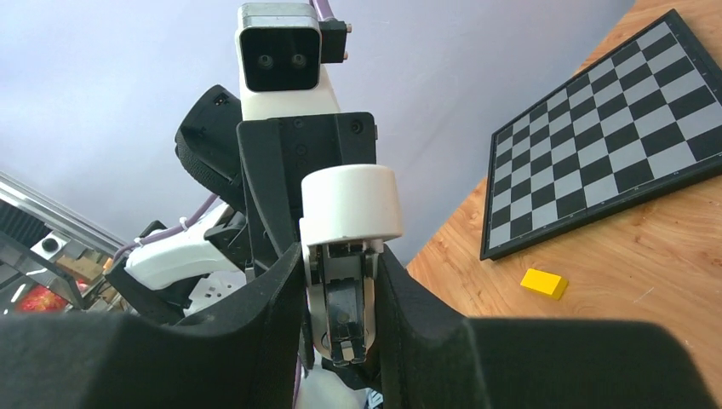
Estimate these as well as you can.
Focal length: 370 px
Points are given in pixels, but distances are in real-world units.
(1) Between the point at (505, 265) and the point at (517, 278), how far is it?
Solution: 33 millimeters
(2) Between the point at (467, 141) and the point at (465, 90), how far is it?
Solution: 99 millimeters
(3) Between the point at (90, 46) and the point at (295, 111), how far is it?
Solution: 614 millimeters
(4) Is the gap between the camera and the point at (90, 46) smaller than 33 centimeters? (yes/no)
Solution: no
